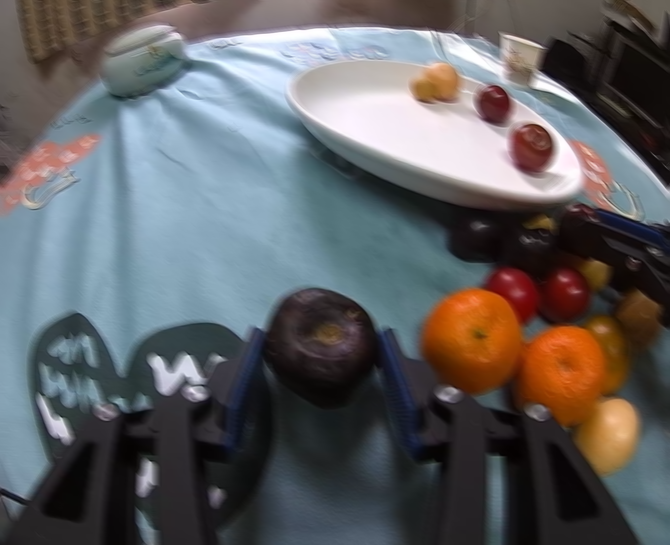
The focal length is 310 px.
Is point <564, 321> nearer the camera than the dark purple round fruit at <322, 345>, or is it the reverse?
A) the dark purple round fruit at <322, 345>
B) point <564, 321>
A)

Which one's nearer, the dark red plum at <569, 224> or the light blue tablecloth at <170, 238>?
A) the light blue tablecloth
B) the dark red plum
B)

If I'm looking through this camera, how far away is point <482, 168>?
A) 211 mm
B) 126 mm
A)

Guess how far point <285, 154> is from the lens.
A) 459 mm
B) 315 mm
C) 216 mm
C)

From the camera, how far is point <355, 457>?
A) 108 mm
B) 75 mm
A)

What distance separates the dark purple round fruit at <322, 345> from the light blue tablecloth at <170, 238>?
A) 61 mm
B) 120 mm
B)

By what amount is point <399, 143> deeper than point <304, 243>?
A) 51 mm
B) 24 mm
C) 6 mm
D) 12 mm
A)

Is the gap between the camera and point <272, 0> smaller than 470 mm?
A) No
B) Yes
A)

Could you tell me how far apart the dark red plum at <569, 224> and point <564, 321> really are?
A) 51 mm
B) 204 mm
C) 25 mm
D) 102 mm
A)

